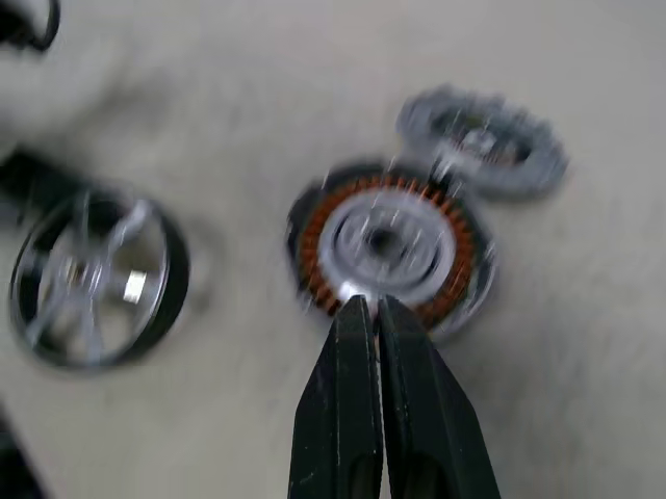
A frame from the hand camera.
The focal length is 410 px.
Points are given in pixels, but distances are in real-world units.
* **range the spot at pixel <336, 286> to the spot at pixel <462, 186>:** 3 in.
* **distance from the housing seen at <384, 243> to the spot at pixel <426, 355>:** 4 in.
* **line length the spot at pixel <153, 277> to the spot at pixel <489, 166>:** 6 in.
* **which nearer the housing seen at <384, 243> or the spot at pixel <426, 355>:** The spot at pixel <426, 355>.
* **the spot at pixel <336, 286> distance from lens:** 6 in.
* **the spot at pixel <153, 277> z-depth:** 7 in.
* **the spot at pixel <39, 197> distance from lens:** 7 in.
